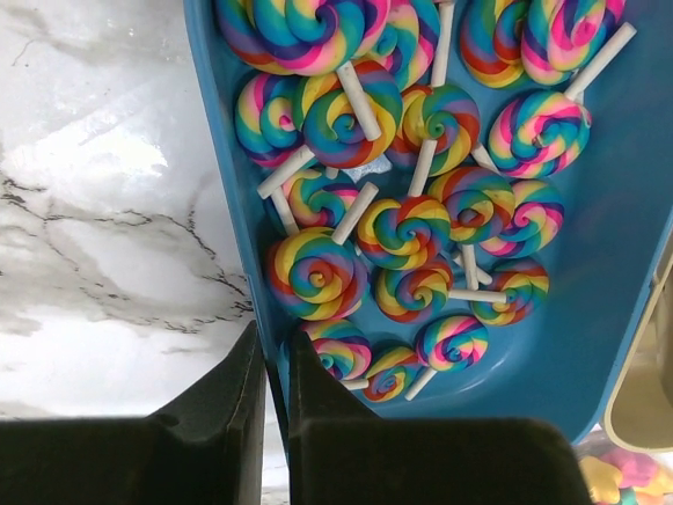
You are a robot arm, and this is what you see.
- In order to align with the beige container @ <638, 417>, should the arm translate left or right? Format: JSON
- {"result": "right"}
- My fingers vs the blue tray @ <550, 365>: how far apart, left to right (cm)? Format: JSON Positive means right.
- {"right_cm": 9.3}
